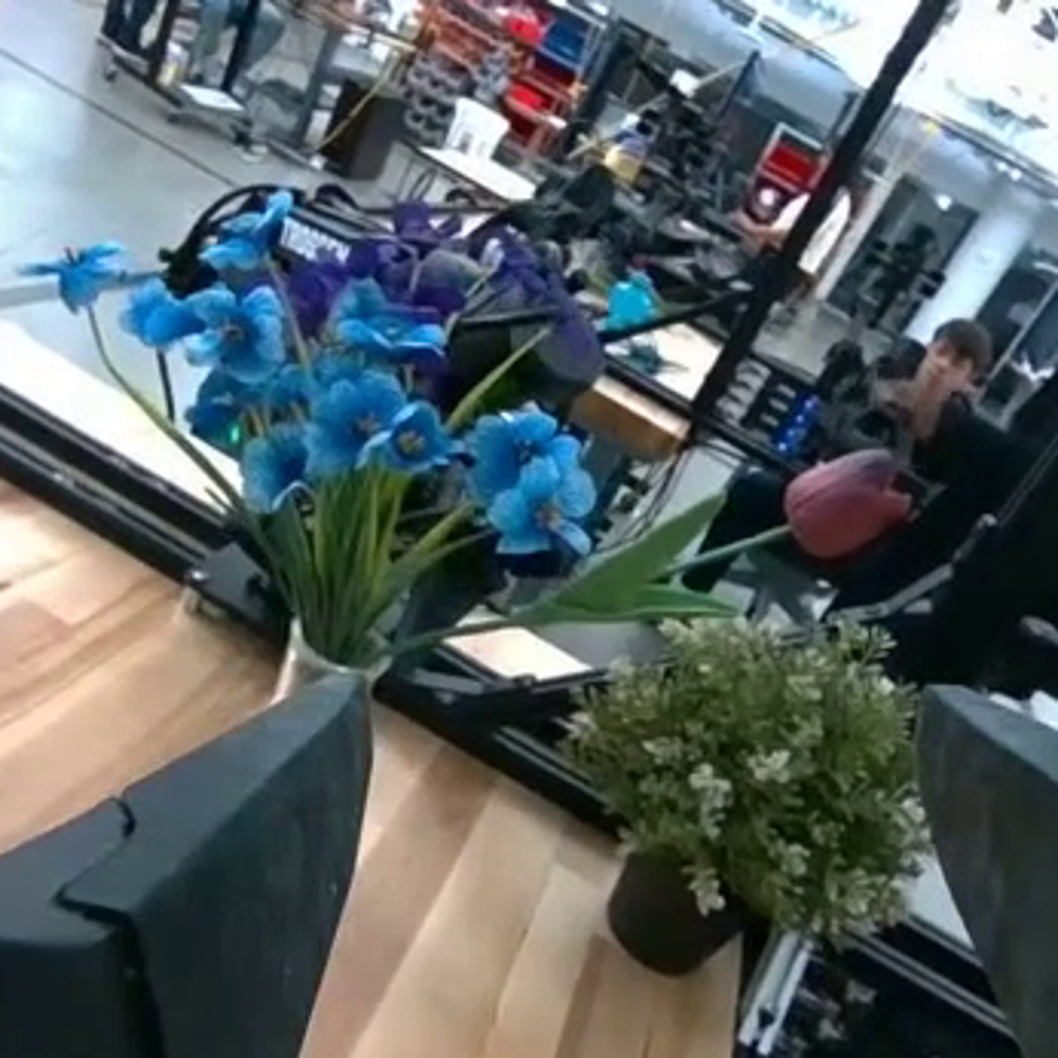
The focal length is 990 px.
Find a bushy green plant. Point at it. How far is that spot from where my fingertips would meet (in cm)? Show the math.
Where the fingertips would meet: pixel (658, 731), depth ≈ 11.0 cm
Bushy green plant: pixel (738, 744), depth ≈ 49.2 cm
Ahead = object depth − fingertip depth = 49.2 − 11.0 = 38.2 cm
Right of the fingertips ≈ 7.5 cm
Down from the fingertips ≈ 7.3 cm
Straight-line distance = √(ahead² + right² + down²) = √(38.2² + 7.5² + 7.3²) = 39.6 cm
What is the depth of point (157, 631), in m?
0.614
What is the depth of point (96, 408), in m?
0.791
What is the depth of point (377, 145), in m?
4.897
